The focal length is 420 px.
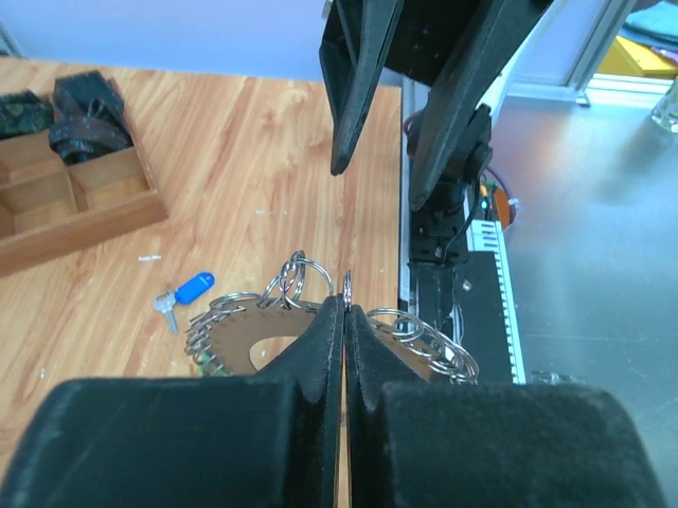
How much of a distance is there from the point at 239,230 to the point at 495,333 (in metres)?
0.323

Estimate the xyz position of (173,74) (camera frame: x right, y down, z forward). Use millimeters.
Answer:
(-292, -310, 694)

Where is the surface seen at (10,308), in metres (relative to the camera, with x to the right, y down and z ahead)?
(-0.365, 0.055, 0.444)

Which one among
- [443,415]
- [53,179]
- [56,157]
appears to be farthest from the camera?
[56,157]

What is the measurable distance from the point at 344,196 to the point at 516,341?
27.5 cm

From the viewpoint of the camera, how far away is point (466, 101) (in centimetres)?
14.5

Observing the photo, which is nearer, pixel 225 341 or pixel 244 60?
pixel 225 341

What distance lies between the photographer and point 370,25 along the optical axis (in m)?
0.137

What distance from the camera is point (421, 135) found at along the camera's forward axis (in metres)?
0.171

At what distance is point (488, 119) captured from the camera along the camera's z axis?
0.412m

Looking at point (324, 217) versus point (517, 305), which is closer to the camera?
point (517, 305)

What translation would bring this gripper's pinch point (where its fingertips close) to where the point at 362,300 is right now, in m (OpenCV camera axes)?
(0.020, 0.029, 0.317)

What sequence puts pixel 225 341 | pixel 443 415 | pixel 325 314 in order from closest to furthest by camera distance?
pixel 443 415
pixel 325 314
pixel 225 341

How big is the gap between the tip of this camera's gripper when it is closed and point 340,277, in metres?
0.332

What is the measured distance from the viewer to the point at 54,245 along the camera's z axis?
18.36 inches

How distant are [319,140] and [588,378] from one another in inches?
18.02

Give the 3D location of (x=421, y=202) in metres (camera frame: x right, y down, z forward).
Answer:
(0.028, -0.021, 0.155)

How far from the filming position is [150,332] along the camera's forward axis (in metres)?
0.435

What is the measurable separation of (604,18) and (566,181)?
0.880 ft

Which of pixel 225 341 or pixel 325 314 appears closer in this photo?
pixel 325 314

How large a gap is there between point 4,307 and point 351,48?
49.0 centimetres

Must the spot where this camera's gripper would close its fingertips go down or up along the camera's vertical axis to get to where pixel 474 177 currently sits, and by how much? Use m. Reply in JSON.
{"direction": "up", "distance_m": 0.105}

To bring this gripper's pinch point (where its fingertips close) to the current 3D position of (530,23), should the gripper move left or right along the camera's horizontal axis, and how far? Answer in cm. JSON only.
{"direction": "right", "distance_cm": 6.5}

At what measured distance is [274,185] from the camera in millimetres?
558

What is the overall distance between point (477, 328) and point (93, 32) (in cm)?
79.3

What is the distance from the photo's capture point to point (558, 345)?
1.452 ft

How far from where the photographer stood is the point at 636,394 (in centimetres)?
41.4
